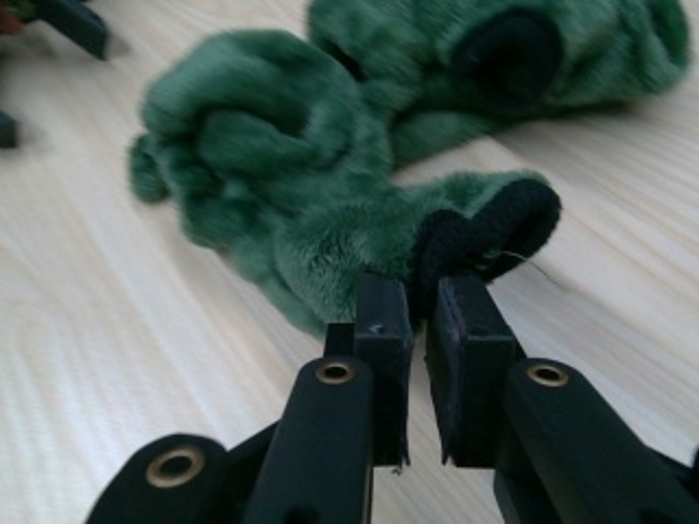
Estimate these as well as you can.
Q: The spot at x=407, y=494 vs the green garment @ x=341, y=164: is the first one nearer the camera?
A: yes
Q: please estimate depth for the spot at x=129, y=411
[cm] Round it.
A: 15
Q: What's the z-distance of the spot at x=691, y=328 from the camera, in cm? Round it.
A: 14
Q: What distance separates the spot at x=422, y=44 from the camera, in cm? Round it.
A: 17
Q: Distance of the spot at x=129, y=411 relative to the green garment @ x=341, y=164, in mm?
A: 108
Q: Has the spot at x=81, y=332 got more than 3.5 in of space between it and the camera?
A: yes
